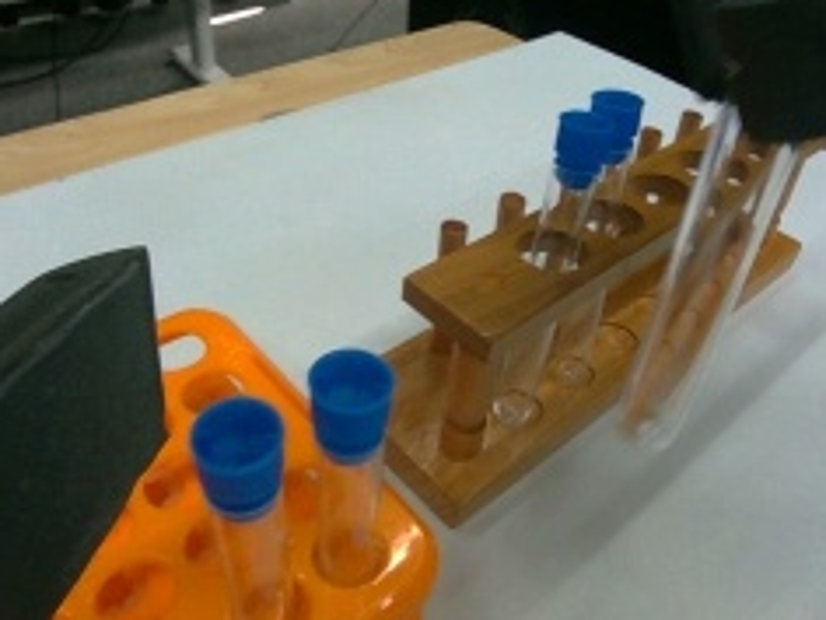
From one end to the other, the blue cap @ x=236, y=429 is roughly 2.1cm.
